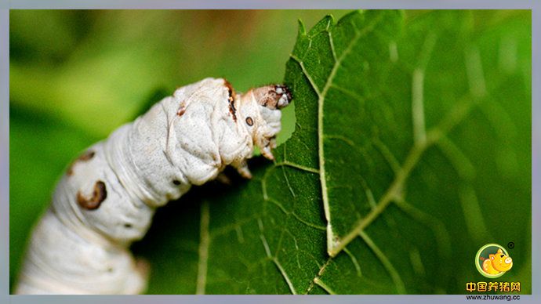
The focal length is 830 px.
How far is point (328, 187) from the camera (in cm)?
11.1
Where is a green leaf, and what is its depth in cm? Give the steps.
Pixel: (373, 167)
Opposite edges: (150, 292), (530, 73)
Apparent size = sqrt((530 - 150)^2 + (292 - 73)^2) = 439 px
Physical size ≈ 5.6 cm
Distance from the camera = focal length * physical size / apparent size = 830 * 5.6 / 439 = 10.6 cm
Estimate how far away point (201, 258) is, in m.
0.125
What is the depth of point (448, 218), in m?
0.103
